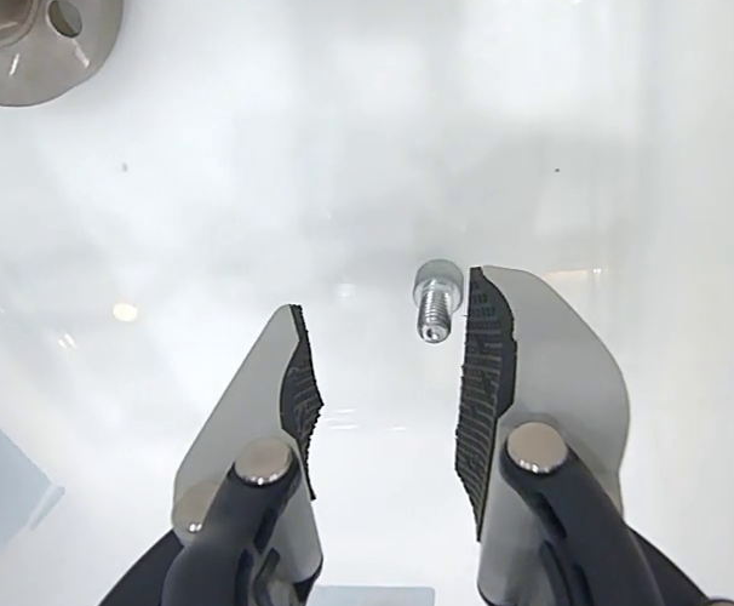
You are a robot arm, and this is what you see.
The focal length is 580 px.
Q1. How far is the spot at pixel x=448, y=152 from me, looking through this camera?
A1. 127 mm

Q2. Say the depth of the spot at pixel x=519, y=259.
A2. 141 mm

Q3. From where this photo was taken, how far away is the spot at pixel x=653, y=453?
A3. 176 mm

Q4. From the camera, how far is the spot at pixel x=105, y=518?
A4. 254 mm

